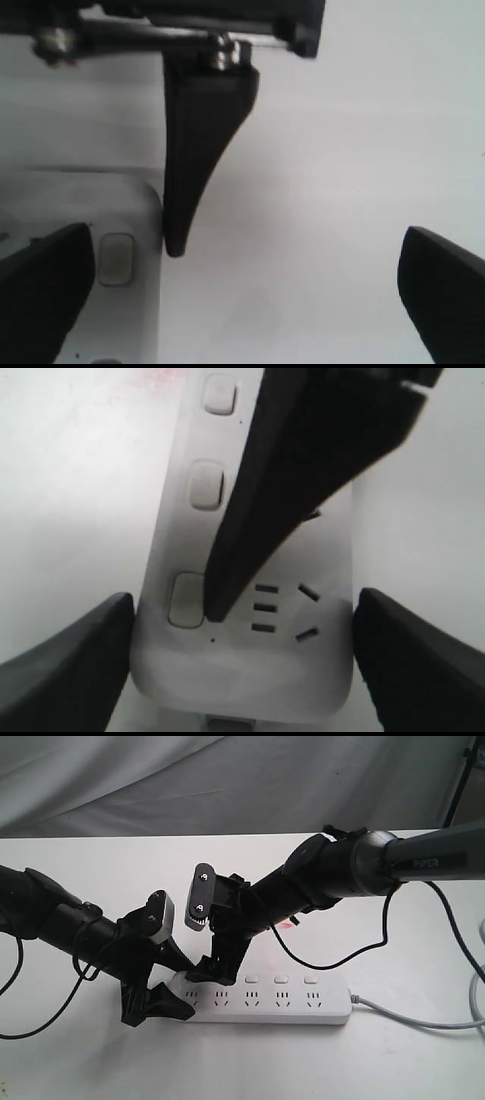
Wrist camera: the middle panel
Prompt: Relative to the gripper, how far over to the left or right is the power strip located at (250, 670)? Measure in m. Answer in a sentence.
Response: Measured left/right from the fingertips, the power strip located at (250, 670) sits 0.001 meters right.

